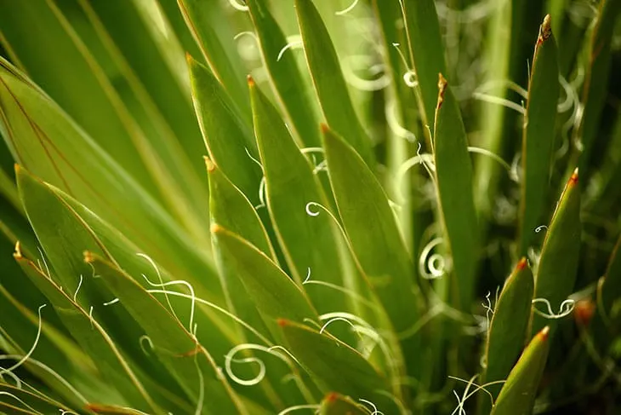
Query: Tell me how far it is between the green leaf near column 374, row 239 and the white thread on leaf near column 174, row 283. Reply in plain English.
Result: Approximately 0.087 m.
